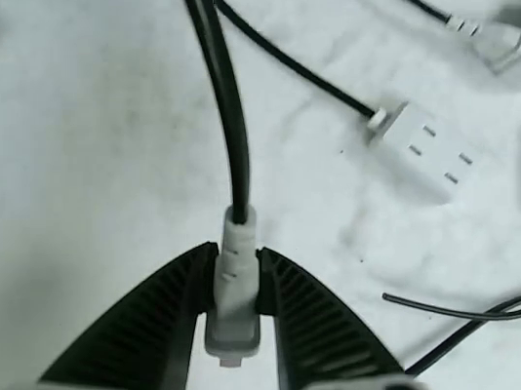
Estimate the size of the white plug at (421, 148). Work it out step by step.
Actual size ≈ 4.7 cm
Endpoints: (385, 121), (465, 180)
Size in pixels = √((465 − 385)² + (180 − 121)²) = 99 px
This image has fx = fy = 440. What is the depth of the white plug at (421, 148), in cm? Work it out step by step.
Depth = focal length × actual size / size in pixels = 440 × 4.7 / 99 = 20.9 cm
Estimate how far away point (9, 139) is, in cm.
22.6
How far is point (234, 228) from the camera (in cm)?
11.7
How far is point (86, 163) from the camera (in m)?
0.226
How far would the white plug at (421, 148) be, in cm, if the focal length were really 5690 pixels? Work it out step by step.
Depth = focal length × actual size / size in pixels = 5690 × 4.7 / 99 = 270.1 cm
